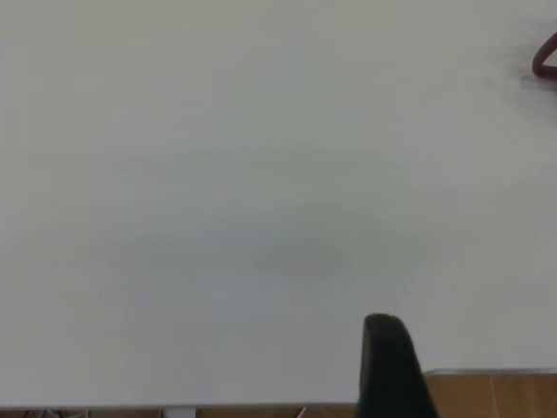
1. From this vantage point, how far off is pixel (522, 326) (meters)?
Roughly 0.479 meters from the viewpoint.
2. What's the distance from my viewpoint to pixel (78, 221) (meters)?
Around 0.532 meters.
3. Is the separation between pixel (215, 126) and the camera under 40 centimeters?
No.
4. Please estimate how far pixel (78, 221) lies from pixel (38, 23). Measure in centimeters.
Approximately 25.0 centimeters.
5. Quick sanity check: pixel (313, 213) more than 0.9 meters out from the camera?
No.
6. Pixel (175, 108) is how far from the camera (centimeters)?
About 58.8 centimeters from the camera.
